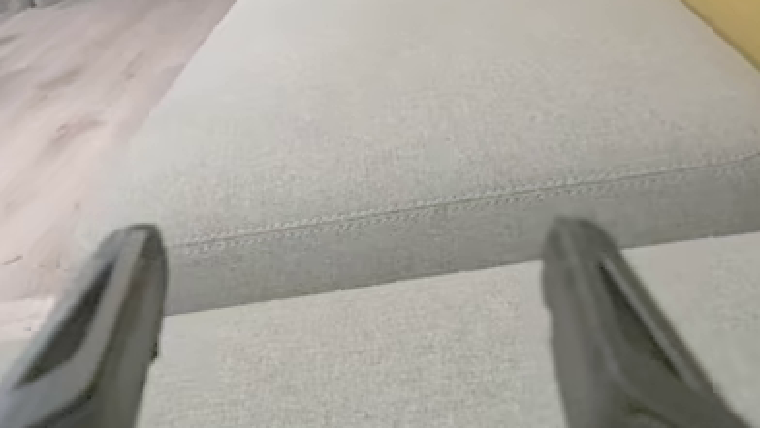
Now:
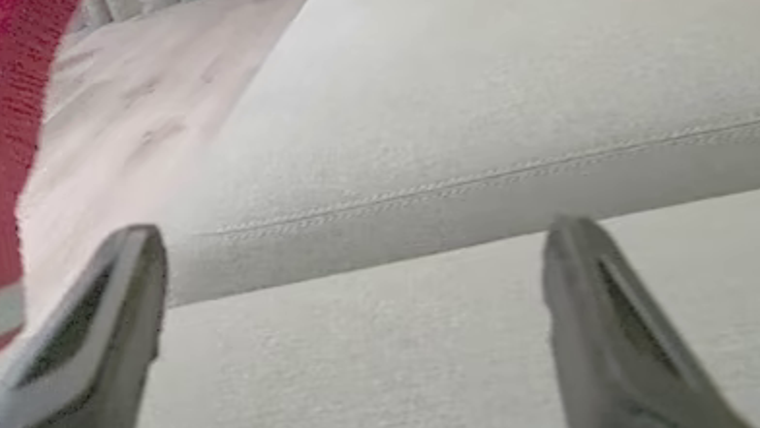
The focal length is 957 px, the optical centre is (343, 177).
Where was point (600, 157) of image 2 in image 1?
[497, 200]
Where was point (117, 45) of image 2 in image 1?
[37, 32]
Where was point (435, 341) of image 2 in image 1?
[316, 391]
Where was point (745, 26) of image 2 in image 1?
[645, 77]
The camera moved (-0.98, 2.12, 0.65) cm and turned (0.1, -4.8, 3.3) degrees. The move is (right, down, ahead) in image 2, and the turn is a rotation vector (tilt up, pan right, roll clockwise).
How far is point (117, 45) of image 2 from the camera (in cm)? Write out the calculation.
In image 1: (37, 32)
Lens distortion: small
Without the rotation = (37, 32) rotated by (-0.1, 4.8, -3.3) degrees = (116, 52)
Parallax in y = 52 - 45 = 7 px, too small to triangulate
Depth by eye ≈ 335.7 cm
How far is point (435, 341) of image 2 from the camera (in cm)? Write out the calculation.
In image 1: (316, 391)
Lens distortion: small
Without the rotation = (316, 391) rotated by (-0.1, 4.8, -3.3) degrees = (409, 392)
Parallax in y = 392 - 341 = 51 px
Pixels from centre = 392 - 177 = 215 px
Depth = (focal length * move down - pixels from centre * move ahead) / parallax = (957 * 2.12 - 215 * 0.65) / 51 = (2028.84 - 139.75) / 51 = 1889.09 / 51 = 37.0 cm
